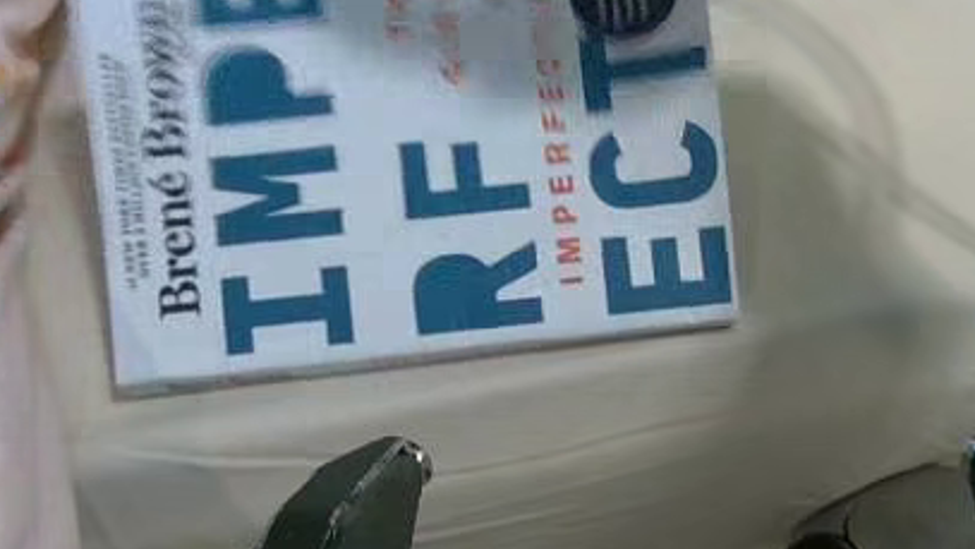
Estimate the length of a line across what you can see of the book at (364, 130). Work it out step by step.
True size ≈ 21.1 cm
Edge pixels: (95, 158), (714, 95)
Apparent size = √((714 - 95)² + (158 - 95)²) = 622 px
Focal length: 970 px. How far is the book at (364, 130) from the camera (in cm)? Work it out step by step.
Depth = focal length × true size / apparent size = 970 × 21.1 / 622 = 32.9 cm
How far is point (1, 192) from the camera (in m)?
0.32
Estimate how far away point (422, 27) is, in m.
0.34
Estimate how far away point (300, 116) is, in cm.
33.3
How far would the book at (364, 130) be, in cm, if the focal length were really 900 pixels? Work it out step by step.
Depth = focal length × true size / apparent size = 900 × 21.1 / 622 = 30.5 cm
